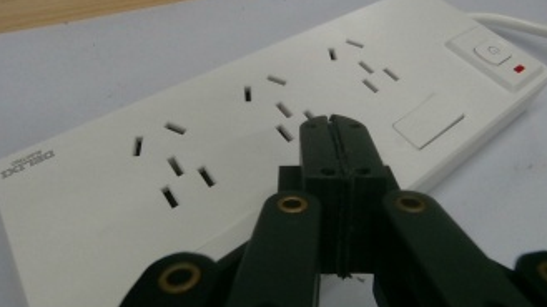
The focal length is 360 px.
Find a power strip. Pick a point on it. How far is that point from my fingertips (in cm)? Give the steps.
Where the fingertips would meet: pixel (323, 150), depth ≈ 11.4 cm
Power strip: pixel (147, 186), depth ≈ 11.3 cm
Ahead = object depth - fingertip depth = 11.3 - 11.4 = -0.1 cm
Right of the fingertips ≈ -5.6 cm
Down from the fingertips ≈ 1.2 cm
Straight-line distance = √(ahead² + right² + down²) = √((-0.1)² + (-5.6)² + 1.2²) = 5.7 cm
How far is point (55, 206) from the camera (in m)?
0.107
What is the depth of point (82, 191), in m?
0.110
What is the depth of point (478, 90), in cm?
15.3
